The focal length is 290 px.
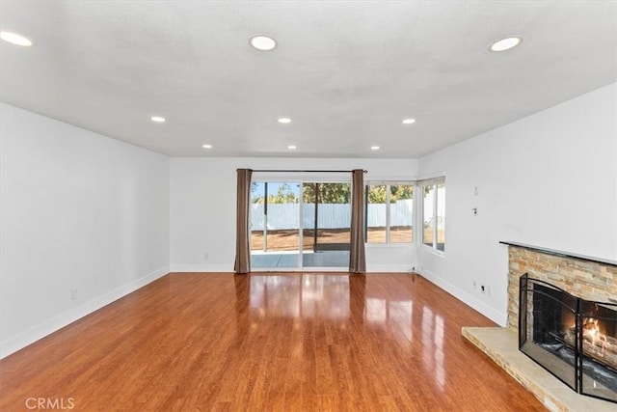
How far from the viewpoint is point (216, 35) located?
5.25ft

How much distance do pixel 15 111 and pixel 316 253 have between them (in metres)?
5.32

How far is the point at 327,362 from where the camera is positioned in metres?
2.75

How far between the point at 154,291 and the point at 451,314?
4.72 meters

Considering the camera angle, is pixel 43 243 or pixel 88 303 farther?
pixel 88 303

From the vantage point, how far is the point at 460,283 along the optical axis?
4.53m

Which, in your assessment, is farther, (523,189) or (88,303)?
(88,303)

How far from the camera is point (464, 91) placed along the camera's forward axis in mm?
2438

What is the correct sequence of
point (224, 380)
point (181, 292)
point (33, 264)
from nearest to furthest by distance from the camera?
point (224, 380)
point (33, 264)
point (181, 292)

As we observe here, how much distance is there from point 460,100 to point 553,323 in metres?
2.28

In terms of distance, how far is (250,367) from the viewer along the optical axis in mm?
2676

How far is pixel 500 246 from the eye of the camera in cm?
360

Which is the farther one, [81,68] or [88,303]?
[88,303]

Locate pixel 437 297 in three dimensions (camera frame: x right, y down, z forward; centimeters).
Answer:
(208, 148, 462)

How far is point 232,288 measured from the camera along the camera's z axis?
5098 millimetres

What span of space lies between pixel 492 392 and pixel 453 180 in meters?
3.24

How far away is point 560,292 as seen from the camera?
8.71ft

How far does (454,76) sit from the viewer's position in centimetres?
214

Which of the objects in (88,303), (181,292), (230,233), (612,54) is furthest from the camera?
(230,233)

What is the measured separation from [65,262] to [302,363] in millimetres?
3169

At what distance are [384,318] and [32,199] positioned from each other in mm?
4364

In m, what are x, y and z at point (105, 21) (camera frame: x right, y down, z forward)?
(-1.06, -0.96, 1.49)

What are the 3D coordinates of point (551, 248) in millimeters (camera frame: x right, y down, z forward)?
(2437, 425, 2859)
